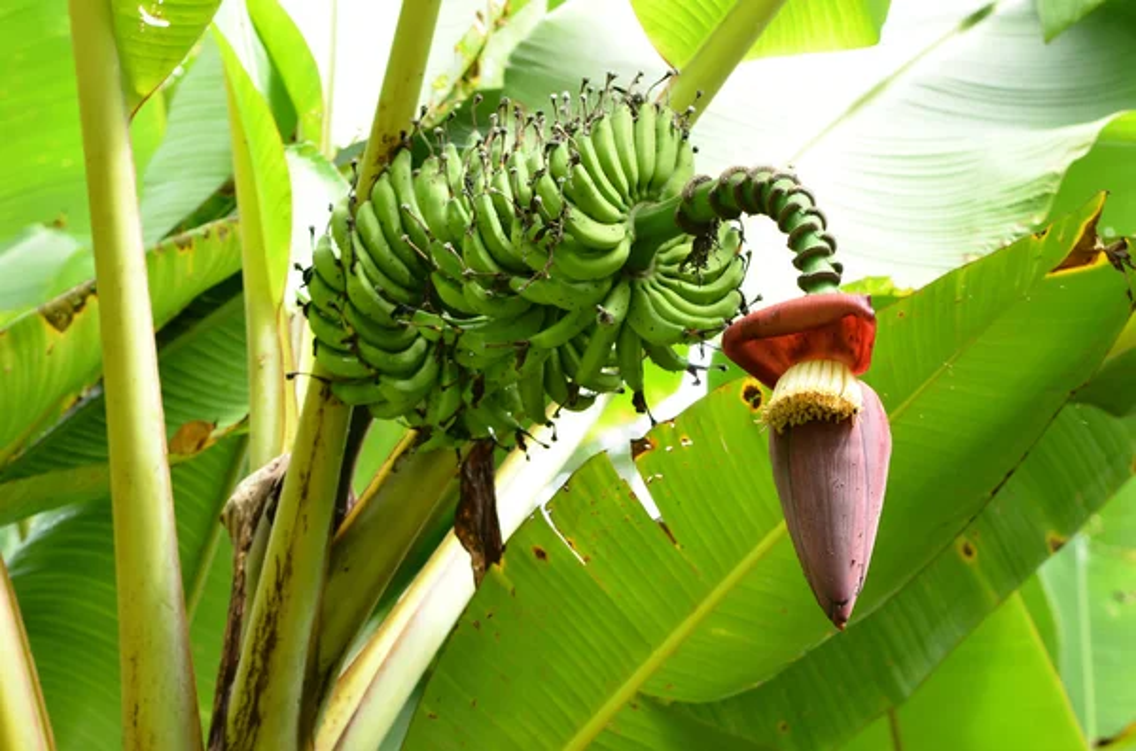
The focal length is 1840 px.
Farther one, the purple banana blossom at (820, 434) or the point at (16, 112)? Probably the point at (16, 112).
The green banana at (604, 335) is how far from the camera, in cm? Around 167.8 cm.
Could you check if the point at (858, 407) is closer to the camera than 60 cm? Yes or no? No.
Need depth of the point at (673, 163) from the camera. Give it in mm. Close to 1717 mm.
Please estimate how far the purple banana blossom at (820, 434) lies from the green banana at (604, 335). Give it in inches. Straight line: 12.0 in.
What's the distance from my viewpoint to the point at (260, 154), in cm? Depth: 223.1 cm.
